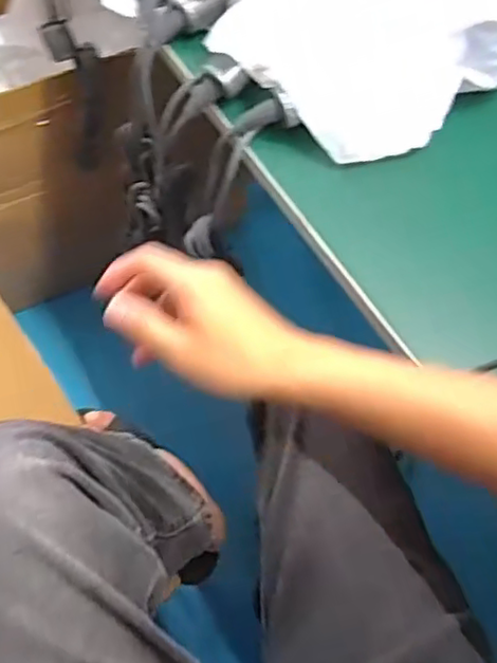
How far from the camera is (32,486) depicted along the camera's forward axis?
435 millimetres

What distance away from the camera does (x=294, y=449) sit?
2.350 ft

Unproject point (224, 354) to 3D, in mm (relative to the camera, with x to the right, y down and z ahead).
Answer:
(-17, 12, 426)

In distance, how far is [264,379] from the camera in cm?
42.8

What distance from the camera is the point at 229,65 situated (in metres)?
0.567

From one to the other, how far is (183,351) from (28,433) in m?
0.142

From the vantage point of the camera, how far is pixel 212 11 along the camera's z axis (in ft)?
1.961

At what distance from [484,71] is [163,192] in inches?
13.86

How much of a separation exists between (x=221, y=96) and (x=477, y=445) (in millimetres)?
359

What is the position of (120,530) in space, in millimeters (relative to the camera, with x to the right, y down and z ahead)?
(-93, 137, 486)

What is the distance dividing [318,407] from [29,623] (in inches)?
8.64

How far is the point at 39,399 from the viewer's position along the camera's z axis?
31.63 inches

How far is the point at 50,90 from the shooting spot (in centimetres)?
83.5

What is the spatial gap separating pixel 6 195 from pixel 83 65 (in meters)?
0.271

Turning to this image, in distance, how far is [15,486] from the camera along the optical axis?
1.403 feet

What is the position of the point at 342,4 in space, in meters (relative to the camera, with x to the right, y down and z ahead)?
(0.086, -0.305, 0.598)

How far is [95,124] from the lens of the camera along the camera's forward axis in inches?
34.72
